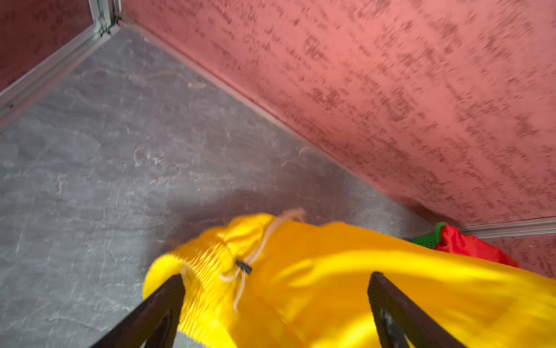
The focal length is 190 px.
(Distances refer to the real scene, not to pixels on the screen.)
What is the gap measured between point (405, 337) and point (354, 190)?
51.9cm

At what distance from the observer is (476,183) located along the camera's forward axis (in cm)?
52.2

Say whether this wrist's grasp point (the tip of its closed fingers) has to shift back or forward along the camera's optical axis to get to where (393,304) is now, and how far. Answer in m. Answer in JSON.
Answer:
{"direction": "back", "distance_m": 0.019}

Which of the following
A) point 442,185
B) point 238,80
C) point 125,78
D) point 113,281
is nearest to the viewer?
point 113,281

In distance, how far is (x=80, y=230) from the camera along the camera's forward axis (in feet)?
0.804

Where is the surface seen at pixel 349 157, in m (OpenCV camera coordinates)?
(0.212, -0.042, 0.565)

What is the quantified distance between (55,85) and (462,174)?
0.845m

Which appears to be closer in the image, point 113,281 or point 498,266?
point 498,266

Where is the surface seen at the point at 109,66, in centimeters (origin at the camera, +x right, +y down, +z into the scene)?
(-27.8, -16.5, 32.5)

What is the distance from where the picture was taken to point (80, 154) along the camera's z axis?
27.0cm

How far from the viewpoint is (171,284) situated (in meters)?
0.085

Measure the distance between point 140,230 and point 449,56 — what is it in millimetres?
530

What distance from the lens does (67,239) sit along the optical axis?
9.33 inches

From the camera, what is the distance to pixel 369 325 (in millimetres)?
168

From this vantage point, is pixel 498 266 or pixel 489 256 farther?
pixel 489 256

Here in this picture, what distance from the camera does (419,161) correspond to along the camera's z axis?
0.508m

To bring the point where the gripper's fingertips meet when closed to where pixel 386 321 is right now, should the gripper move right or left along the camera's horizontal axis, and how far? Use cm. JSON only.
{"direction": "right", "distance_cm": 4.7}

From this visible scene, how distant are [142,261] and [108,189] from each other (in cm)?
10.5

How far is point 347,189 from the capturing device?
1.787ft

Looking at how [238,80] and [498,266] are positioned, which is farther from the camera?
[238,80]

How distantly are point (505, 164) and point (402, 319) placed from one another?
62.1 cm

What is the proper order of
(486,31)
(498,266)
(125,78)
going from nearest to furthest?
(498,266)
(486,31)
(125,78)

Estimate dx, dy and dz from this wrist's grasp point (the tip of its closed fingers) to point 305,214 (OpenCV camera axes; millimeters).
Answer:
(68, 36, 345)

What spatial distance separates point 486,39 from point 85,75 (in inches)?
23.61

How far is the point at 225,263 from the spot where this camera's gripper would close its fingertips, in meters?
0.150

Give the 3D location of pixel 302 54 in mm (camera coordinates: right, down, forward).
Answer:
(49, -206, 366)

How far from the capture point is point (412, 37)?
30.2 centimetres
